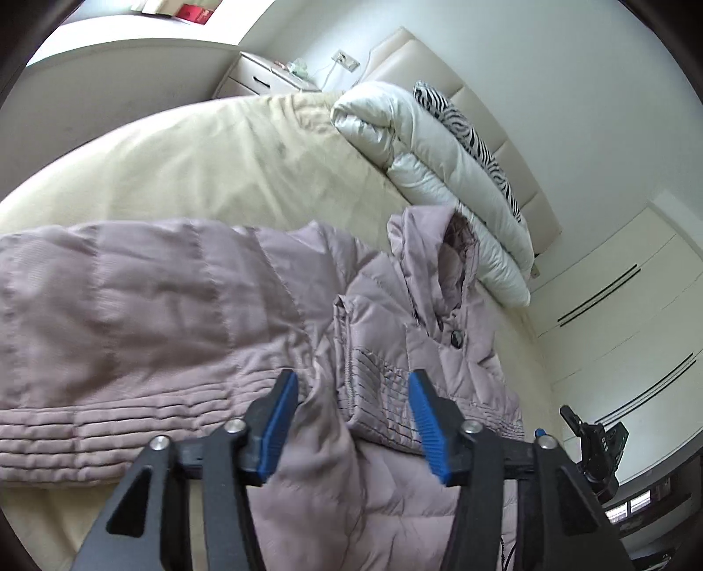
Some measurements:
What's nearer the camera in this picture, the surface at (x=356, y=193) or the surface at (x=205, y=337)?
The surface at (x=205, y=337) is nearer.
Given the surface at (x=566, y=216) and the surface at (x=353, y=460), return the one closer to the camera.
The surface at (x=353, y=460) is the nearer one.
How far is the surface at (x=356, y=193) to the surface at (x=353, y=460)? Answer in cm.
45 cm
